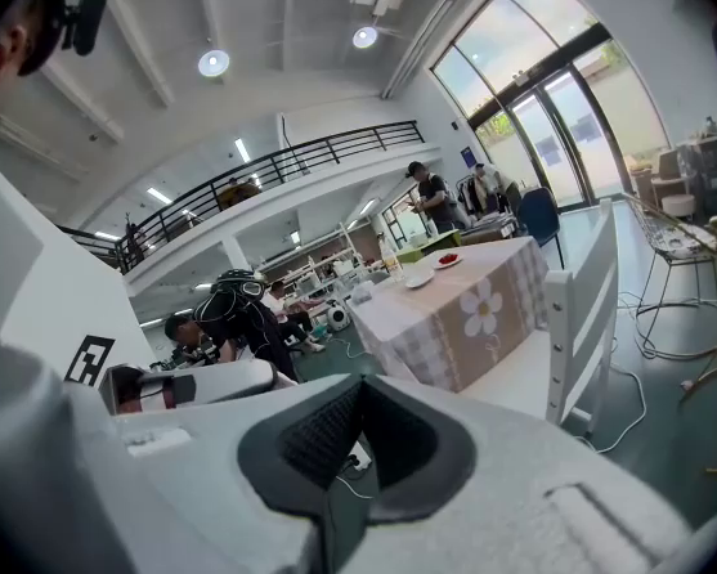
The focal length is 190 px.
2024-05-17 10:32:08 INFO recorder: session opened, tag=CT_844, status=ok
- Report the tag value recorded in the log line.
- CT_844
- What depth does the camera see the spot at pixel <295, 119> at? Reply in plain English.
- 3.46 m or so.
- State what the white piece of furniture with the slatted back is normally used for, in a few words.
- Sitting on
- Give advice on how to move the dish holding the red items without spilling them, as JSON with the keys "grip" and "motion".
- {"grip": "hold it gently by the rim", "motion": "lift slowly and keep it level"}
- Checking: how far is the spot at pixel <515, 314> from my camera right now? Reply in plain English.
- I'd estimate 0.54 m.
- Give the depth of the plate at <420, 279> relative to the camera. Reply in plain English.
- Approximately 0.77 m.
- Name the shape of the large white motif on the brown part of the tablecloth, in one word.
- Flower
